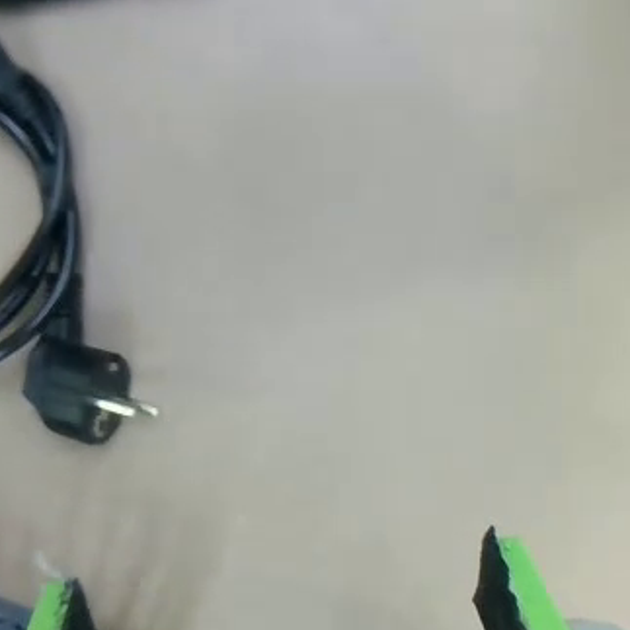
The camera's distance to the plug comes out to ten inches.
